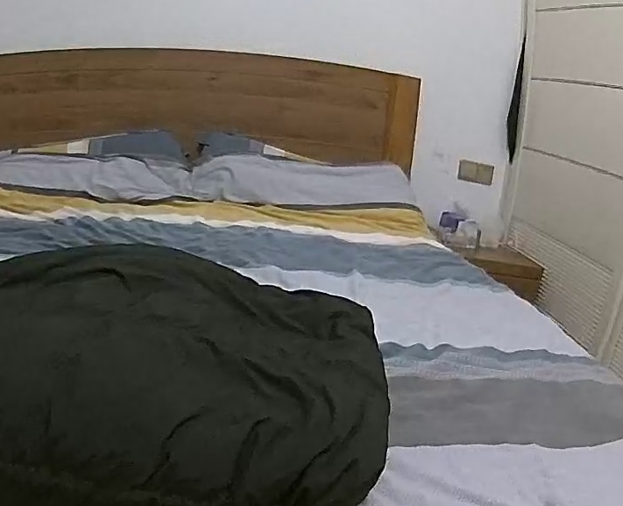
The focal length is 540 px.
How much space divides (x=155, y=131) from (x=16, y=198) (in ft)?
1.865

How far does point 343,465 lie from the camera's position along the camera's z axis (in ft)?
1.235

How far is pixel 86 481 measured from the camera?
0.335 m

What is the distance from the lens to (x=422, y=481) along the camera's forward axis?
490 millimetres

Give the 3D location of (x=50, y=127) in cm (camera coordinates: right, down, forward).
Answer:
(-88.9, -48.6, 173.9)

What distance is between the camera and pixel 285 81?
188.0 cm

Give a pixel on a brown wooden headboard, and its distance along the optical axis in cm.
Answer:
(164,110), 181.6 cm

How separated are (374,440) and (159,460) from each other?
0.173 metres

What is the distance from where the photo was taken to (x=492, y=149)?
7.048ft

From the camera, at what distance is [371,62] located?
6.381 feet

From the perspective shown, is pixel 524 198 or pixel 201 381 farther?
pixel 524 198

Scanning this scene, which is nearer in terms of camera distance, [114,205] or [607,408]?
[607,408]

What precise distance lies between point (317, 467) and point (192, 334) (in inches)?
6.50

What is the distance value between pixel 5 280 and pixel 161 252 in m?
0.182

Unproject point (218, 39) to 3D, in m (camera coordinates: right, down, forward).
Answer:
(-0.289, -0.777, 1.822)

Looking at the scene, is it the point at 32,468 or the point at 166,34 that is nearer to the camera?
the point at 32,468

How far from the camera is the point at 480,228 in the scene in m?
2.182

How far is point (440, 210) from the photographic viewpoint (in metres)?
2.181
